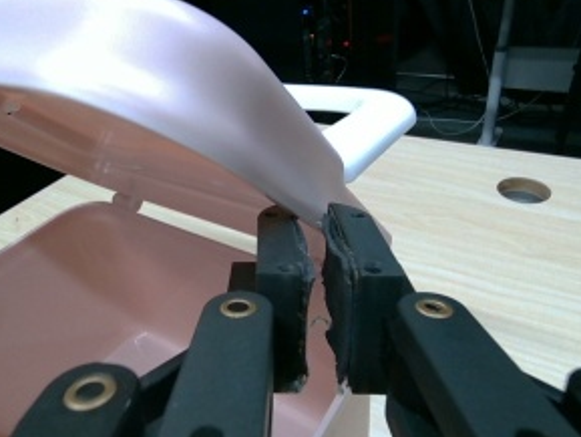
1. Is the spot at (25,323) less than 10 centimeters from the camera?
no
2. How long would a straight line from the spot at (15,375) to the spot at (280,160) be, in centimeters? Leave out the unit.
26.5
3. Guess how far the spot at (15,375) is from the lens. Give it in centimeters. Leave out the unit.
26.7
